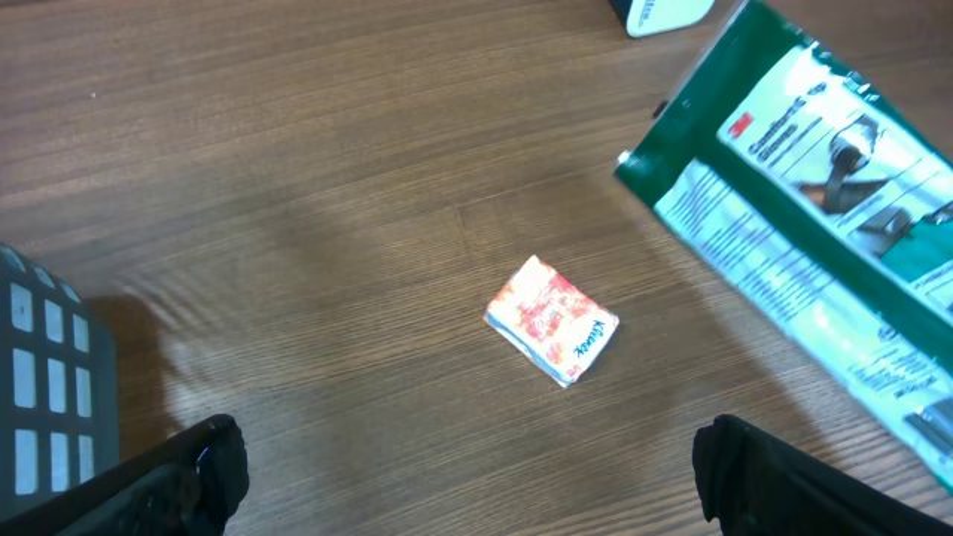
The gripper's remaining advance to be level with the small red-and-white tissue packet is 19.9 cm.
Laterally, the small red-and-white tissue packet lies away from the gripper tips by 4.3 cm right.
Measured at the fingertips, my distance to the grey plastic basket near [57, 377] is 26.5 cm.
